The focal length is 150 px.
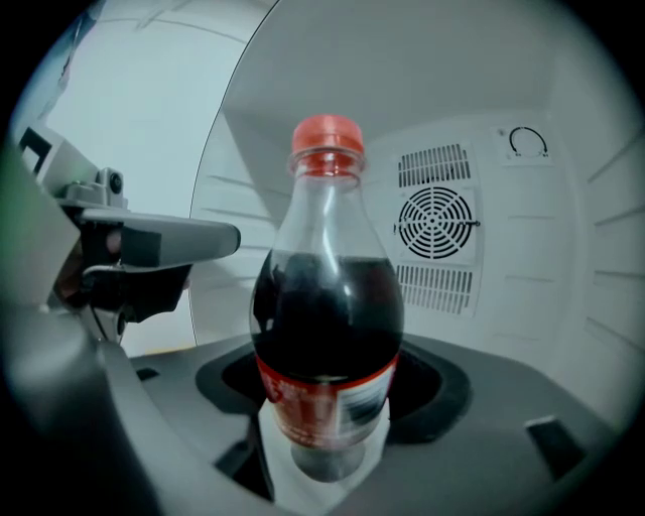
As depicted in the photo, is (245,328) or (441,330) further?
(245,328)

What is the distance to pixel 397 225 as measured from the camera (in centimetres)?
17.7

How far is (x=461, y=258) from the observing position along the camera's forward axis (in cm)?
12.5

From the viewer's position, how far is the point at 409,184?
165 millimetres

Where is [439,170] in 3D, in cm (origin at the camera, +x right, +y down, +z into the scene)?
(13.2, -9.8, 13.7)

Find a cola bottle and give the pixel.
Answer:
(328, 323)

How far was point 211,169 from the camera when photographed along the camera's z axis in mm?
141

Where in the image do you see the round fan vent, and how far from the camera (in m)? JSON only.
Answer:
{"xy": [435, 223], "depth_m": 0.139}

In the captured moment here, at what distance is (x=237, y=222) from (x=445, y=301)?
0.26m

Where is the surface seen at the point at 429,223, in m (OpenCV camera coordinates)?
(0.113, -0.035, 0.144)

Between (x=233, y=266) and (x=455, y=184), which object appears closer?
(x=455, y=184)

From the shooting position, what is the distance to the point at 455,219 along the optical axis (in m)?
0.12

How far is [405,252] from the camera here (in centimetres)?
17.0

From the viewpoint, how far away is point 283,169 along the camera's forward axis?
0.20 meters

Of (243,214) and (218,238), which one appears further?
(243,214)

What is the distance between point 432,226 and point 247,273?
22.8cm

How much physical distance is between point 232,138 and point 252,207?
97 mm

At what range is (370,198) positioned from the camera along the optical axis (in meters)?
0.21

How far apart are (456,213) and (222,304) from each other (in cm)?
28.6
